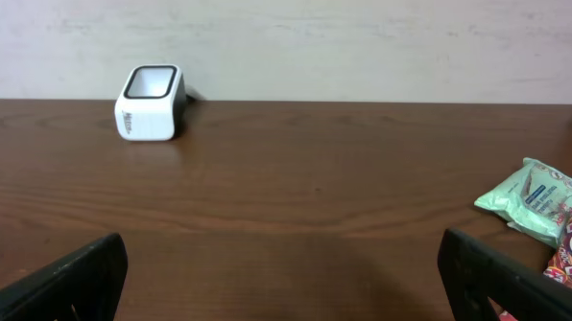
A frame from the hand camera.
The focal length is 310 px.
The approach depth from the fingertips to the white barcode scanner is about 368 mm.
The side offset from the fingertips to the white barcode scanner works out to 188 mm to the left.
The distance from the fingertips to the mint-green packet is 366 mm.
